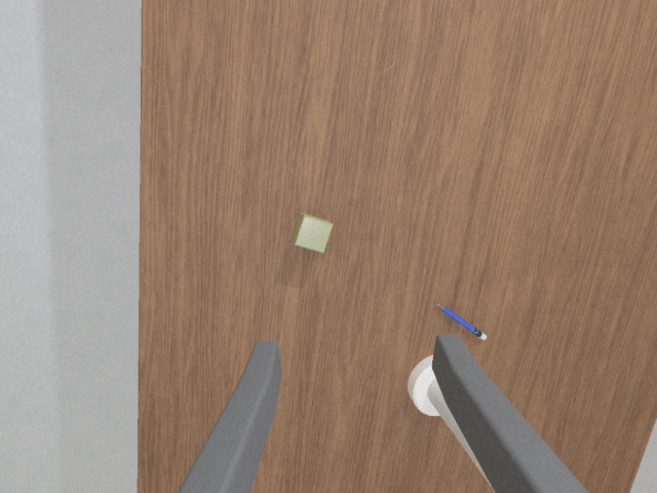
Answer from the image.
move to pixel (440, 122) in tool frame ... right: 130 millimeters, up: 69 millimeters, forward: 311 millimeters
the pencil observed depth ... 443 millimeters
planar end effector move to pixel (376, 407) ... right: 60 millimeters, down: 308 millimeters
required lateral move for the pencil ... right
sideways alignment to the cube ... left: 27 millimeters
